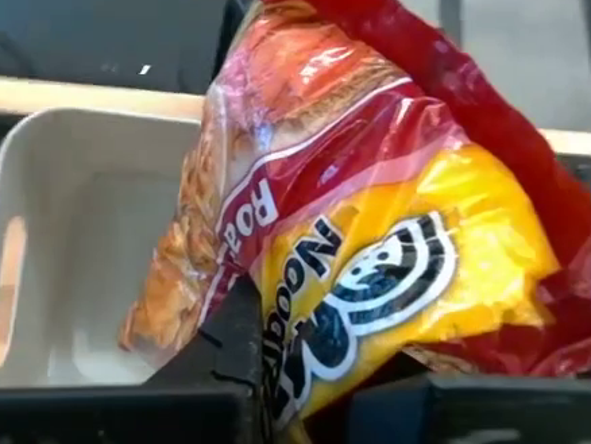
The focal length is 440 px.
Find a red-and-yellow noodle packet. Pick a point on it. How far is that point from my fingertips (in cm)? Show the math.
Where the fingertips would meet: pixel (273, 294), depth ≈ 10.9 cm
Red-and-yellow noodle packet: pixel (379, 192), depth ≈ 7.6 cm
Ahead = object depth − fingertip depth = 7.6 − 10.9 = -3.3 cm
Right of the fingertips ≈ 1.5 cm
Down from the fingertips ≈ -2.3 cm
Distance = √(ahead² + right² + down²) = √((-3.3)² + 1.5² + (-2.3)²) = 4.3 cm
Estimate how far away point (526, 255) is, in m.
0.069
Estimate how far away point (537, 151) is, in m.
0.084
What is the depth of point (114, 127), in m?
0.170
